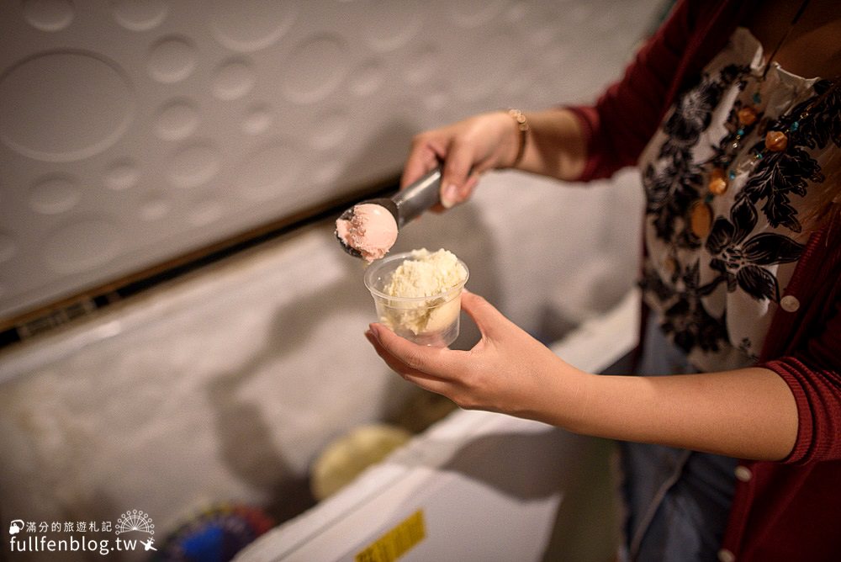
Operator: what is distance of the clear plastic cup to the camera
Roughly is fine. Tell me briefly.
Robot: About 38 cm from the camera.
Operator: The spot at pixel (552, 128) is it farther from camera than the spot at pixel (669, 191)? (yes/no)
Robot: yes
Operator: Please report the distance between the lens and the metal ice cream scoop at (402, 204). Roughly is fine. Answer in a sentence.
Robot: That's 44 cm.
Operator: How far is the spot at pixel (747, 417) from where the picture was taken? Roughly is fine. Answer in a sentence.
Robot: The depth is 34 cm.
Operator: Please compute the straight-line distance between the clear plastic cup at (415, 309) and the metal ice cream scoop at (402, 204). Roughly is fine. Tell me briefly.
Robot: About 9 cm apart.
